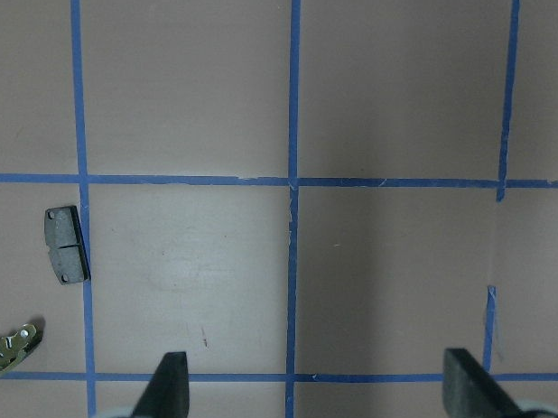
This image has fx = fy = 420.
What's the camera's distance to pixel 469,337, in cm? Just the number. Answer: 50.8
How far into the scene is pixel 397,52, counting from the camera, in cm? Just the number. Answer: 46.6
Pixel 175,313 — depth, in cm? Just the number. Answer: 49.9
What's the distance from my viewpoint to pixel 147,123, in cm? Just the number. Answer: 47.2
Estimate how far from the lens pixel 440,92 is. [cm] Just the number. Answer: 47.2
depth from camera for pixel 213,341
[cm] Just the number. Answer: 50.4
